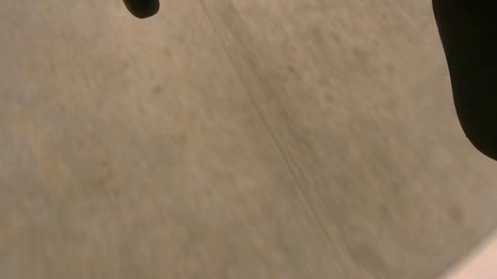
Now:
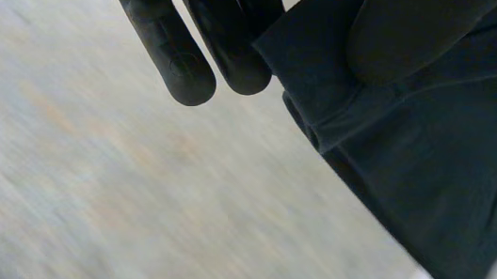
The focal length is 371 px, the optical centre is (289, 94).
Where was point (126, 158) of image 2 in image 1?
[38, 166]
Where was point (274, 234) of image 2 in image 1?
out of view
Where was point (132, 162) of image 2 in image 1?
[42, 173]
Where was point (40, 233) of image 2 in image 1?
out of view
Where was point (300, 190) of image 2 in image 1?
[210, 258]
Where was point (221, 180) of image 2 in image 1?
[131, 222]
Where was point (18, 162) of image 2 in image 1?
out of view
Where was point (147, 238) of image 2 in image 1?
[23, 262]
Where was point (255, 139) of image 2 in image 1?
[183, 190]
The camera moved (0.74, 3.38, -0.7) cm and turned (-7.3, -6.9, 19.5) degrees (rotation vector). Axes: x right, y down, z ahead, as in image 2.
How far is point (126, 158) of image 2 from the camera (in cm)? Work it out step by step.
Same point in image 1: (38, 166)
Lens distortion: small
Corrected for the turn = (38, 166) rotated by (7.3, 6.9, -19.5) degrees = (130, 181)
Shift in y = 181 − 158 = 23 px
Pixels from centre = 181 − 94 = 87 px
Depth = (focal length × move down − pixels from centre × move ahead) / shift = (371 × 3.38 − 87 × (-0.7)) / 23 = (1253.98 − (-60.9)) / 23 = 1314.88 / 23 = 57.2 cm
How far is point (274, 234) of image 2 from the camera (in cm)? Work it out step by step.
Same point in image 1: out of view, so can't triangulate
Depth by eye ≈ 55.7 cm
